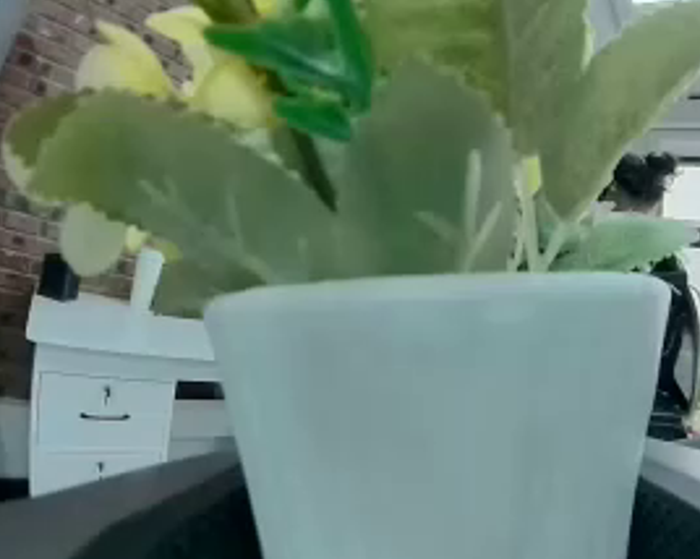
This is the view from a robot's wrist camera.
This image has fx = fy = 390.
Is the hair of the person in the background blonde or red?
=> Black
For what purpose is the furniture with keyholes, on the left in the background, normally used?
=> It is normally used for storing items securely in lockable drawers.
How far off is the white ribbed vase @ x=447, y=534 from the point at x=586, y=372? [meters] Round it.
=> The distance is about 0.04 m.
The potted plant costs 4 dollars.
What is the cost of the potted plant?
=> The potted plant costs 4 dollars.
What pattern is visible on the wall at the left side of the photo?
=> The wall shows a pattern of rectangular bricks separated by lines of mortar.
